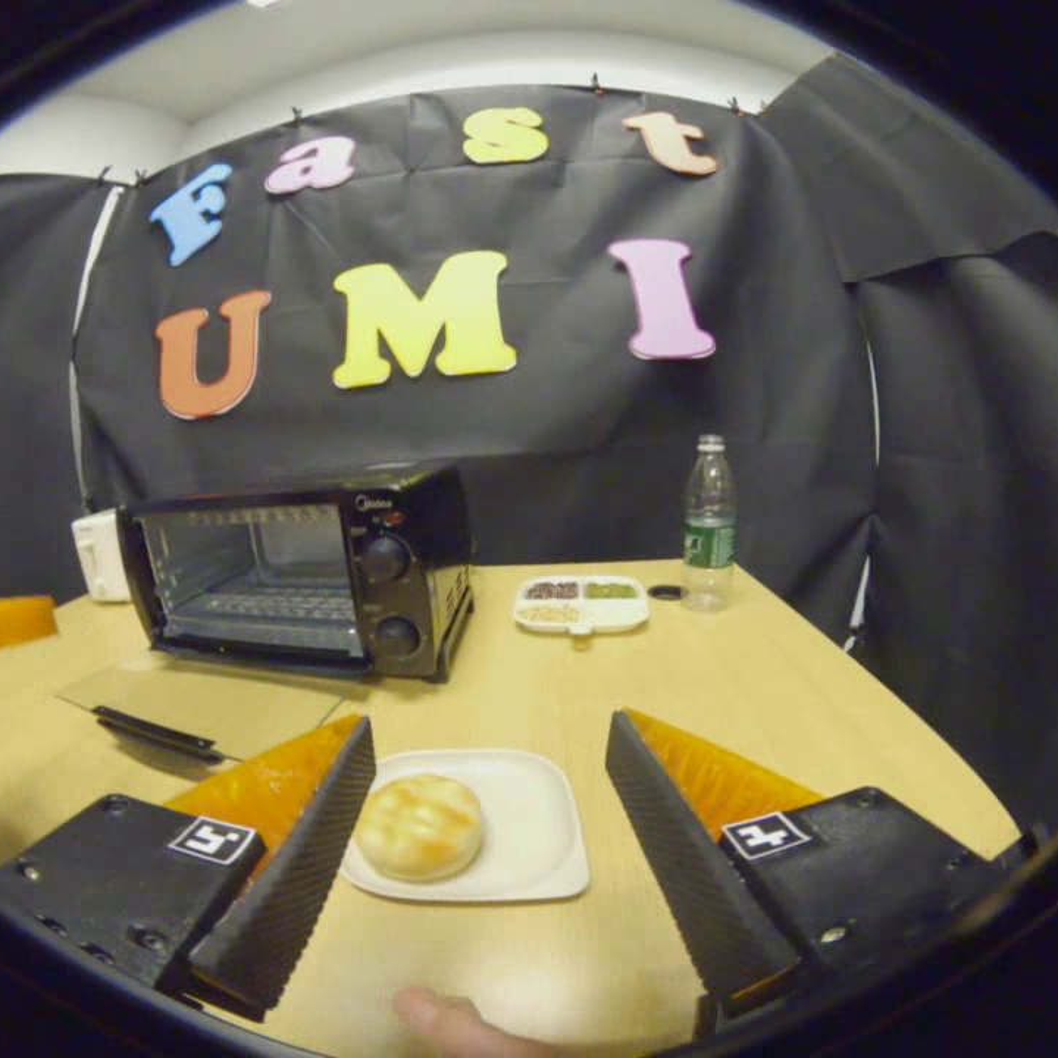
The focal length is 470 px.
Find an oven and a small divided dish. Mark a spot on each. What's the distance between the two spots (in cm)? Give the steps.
Oven: at (303, 575), depth ~ 63.3 cm
Small divided dish: at (585, 603), depth ~ 54.0 cm
Offset in the image plane ~ 37.6 cm
Depth offset = 63.3 - 54.0 = 9.3 cm
Straight-line distance = sqrt(offset in the image plane**2 + depth offset**2) = sqrt(37.6**2 + 9.3**2) = 38.7 cm
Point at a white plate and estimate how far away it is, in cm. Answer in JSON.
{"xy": [540, 853], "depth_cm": 20.2}
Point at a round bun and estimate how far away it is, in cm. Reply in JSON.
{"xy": [420, 825], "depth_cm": 19.3}
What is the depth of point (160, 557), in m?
0.44
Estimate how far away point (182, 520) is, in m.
0.41
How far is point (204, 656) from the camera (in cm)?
43.7
